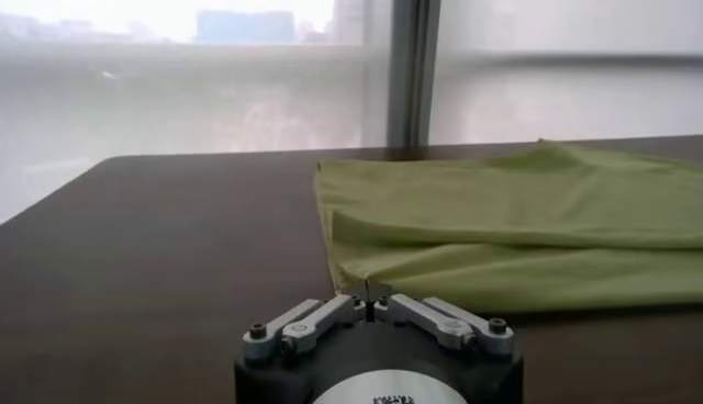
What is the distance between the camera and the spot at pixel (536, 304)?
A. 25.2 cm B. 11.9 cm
A
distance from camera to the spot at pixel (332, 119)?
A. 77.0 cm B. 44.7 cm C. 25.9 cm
A
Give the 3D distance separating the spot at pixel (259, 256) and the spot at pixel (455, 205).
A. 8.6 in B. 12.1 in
A
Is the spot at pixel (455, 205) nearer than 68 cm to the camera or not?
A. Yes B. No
A
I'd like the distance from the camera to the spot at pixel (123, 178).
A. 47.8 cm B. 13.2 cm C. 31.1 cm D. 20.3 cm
A
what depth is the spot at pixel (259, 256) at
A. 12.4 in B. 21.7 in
A
